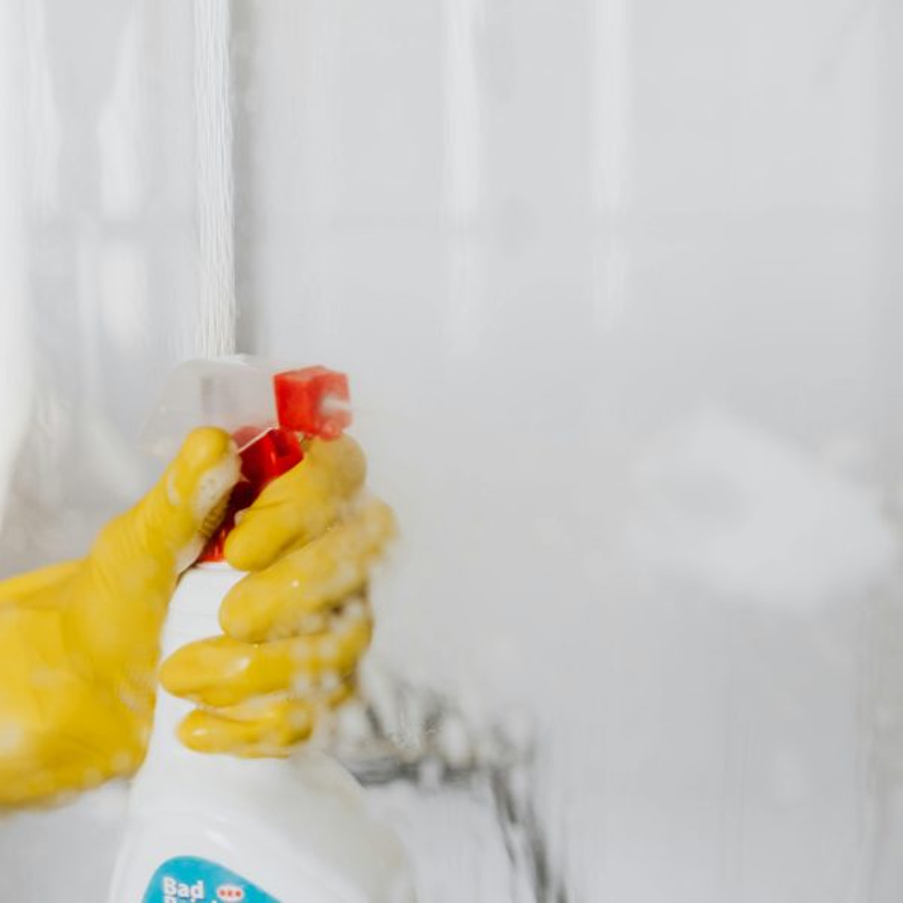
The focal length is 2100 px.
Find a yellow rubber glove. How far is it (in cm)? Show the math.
Pixel: (288, 608)
Edges: (228, 750), (357, 446)
Size in pixels = sqrt((357 - 228)^2 + (750 - 446)^2) = 330 px
Actual size: about 10.0 cm
Distance from the camera = focal length * actual size / size in pixels = 2100 * 10.0 / 330 = 63.6 cm
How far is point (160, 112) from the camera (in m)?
0.769
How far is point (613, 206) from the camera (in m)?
0.700
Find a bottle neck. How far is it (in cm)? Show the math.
Pixel: (181, 632)
Edges: (155, 763), (209, 563)
Size in pixels = sqrt((209 - 155)^2 + (763 - 563)^2) = 207 px
Actual size: about 6.3 cm
Distance from the camera = focal length * actual size / size in pixels = 2100 * 6.3 / 207 = 63.9 cm
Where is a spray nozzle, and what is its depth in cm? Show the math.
Pixel: (250, 419)
Edges: (142, 441), (348, 399)
Size in pixels = sqrt((348 - 142)^2 + (441 - 399)^2) = 210 px
Actual size: about 6.7 cm
Distance from the camera = focal length * actual size / size in pixels = 2100 * 6.7 / 210 = 67.0 cm
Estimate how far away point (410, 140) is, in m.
0.722
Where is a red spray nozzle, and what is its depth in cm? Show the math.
Pixel: (282, 441)
Edges: (199, 559), (334, 370)
Size in pixels = sqrt((334 - 199)^2 + (559 - 370)^2) = 232 px
Actual size: about 7.1 cm
Distance from the camera = focal length * actual size / size in pixels = 2100 * 7.1 / 232 = 64.3 cm
